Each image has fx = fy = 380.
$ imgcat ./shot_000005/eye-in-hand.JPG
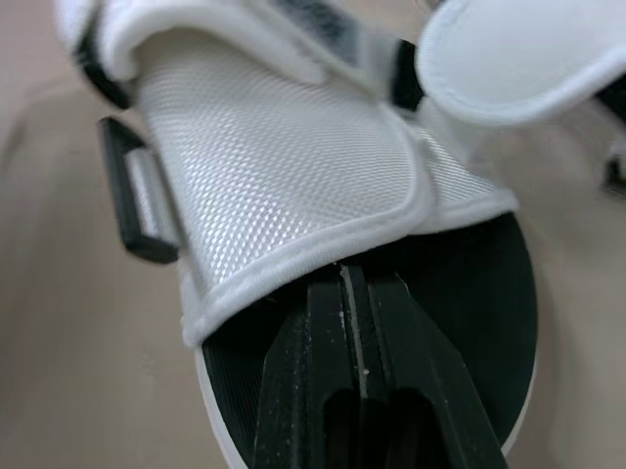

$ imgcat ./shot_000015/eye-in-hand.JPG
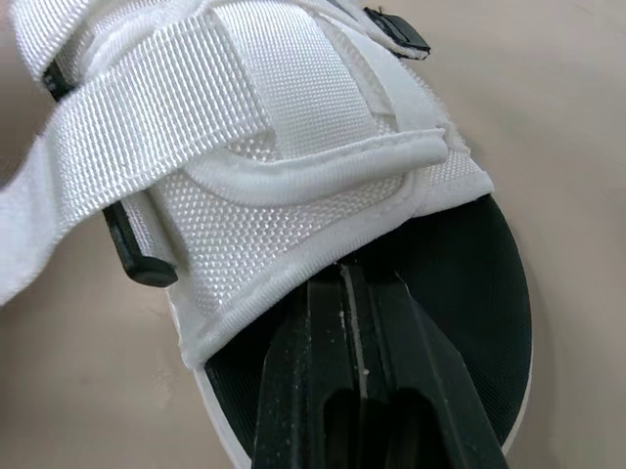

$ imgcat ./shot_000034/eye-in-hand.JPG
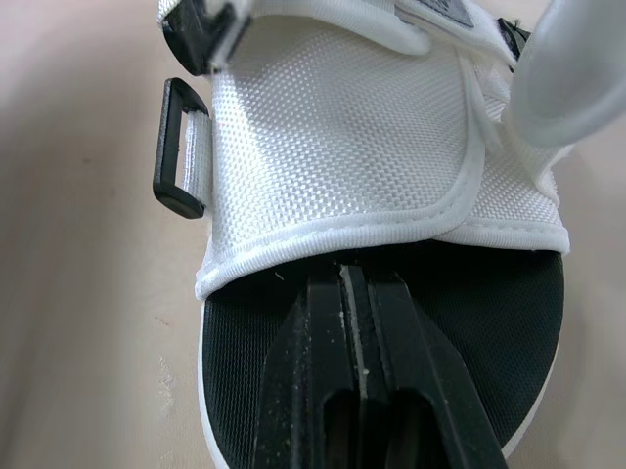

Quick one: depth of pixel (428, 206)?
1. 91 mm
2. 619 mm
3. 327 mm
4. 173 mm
1
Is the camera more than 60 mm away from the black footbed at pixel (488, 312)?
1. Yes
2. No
1
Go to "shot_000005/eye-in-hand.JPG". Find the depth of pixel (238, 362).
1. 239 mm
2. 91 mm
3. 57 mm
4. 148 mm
2
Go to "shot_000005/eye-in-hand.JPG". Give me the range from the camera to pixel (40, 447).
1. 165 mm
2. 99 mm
2
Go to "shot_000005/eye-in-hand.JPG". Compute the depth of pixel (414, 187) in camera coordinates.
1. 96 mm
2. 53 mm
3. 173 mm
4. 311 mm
1
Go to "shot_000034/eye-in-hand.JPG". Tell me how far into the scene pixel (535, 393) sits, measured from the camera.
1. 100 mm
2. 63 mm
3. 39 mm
1
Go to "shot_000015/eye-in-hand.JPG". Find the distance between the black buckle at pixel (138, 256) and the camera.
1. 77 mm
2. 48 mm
1
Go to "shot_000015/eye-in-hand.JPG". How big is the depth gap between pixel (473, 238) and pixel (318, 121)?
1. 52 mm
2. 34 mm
2
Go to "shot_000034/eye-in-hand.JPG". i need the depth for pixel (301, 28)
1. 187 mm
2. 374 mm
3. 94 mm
3
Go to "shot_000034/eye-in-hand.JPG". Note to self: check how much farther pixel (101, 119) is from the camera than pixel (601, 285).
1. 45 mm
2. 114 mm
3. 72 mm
3
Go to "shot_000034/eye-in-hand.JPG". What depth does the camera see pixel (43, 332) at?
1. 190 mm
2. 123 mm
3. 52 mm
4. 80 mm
2
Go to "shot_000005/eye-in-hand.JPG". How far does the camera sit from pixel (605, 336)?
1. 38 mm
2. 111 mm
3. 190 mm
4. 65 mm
2
